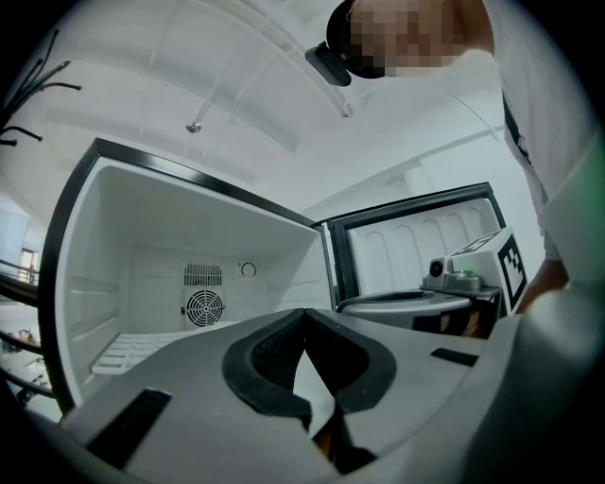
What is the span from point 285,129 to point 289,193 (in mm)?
1536

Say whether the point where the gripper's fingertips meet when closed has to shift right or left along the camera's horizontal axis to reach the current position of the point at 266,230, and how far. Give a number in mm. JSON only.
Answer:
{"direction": "left", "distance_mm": 82}

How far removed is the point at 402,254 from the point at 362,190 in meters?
2.606

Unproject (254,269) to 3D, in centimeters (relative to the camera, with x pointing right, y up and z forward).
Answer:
(-15.2, -9.2, 43.0)

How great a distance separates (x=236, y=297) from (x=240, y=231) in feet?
0.699

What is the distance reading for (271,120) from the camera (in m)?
2.208

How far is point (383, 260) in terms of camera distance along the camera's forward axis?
26.8cm

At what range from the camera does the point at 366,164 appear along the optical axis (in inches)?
86.98

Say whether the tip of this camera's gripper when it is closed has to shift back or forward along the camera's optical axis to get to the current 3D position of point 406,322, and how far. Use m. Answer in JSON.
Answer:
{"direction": "back", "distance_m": 0.029}

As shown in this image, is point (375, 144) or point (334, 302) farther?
point (375, 144)

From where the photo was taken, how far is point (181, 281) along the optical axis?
0.884ft

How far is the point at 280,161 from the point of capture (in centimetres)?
331.0

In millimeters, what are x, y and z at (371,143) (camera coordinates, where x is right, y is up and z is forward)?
(1249, 1779, 2158)

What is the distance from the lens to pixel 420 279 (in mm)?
232

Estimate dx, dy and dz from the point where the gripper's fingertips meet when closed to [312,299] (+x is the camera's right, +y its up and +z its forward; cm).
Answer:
(1.3, -8.3, 20.7)

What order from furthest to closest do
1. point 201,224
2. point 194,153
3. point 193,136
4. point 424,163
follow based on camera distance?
1. point 194,153
2. point 193,136
3. point 424,163
4. point 201,224

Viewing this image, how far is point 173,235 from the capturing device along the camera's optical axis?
21.1cm

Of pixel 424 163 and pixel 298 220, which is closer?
pixel 298 220

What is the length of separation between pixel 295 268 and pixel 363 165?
101.51 inches

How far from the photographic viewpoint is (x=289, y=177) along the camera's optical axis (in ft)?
10.588

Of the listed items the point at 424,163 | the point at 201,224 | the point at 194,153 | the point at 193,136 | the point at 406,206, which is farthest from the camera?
the point at 194,153

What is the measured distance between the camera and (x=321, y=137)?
293.9 centimetres

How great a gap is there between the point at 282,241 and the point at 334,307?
0.195 metres

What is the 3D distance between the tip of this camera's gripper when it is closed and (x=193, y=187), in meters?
0.193

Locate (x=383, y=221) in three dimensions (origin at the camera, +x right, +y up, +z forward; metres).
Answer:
(0.173, 0.041, 0.284)

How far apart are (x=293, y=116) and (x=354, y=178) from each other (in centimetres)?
197.1
